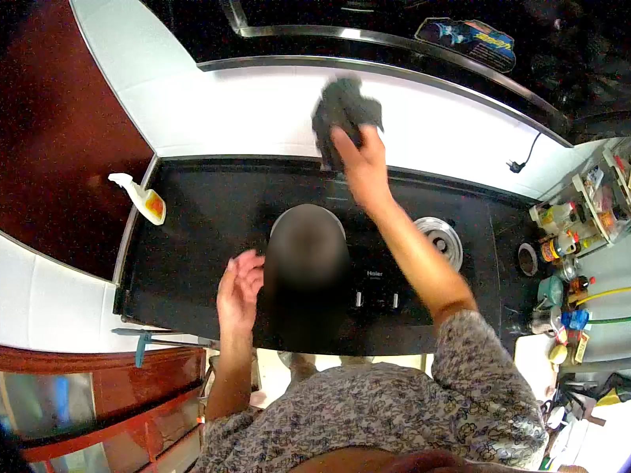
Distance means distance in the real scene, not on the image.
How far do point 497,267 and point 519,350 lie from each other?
1.117ft

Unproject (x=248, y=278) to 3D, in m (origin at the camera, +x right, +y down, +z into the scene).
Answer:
(-0.121, 0.076, 0.419)

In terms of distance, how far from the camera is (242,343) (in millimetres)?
346

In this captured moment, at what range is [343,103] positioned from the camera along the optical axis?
27.3 centimetres

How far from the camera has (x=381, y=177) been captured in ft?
0.960

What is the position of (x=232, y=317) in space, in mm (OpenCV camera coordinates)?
(-129, 124, 344)

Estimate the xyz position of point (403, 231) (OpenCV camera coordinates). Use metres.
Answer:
(0.118, -0.007, 0.309)

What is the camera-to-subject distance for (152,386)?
2.215 ft

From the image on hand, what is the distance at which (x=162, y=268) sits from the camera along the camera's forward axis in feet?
2.282

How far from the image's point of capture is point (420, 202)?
2.779 feet

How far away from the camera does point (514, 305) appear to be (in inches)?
25.91

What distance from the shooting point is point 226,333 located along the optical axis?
1.119ft

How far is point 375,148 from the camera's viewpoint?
0.276 m
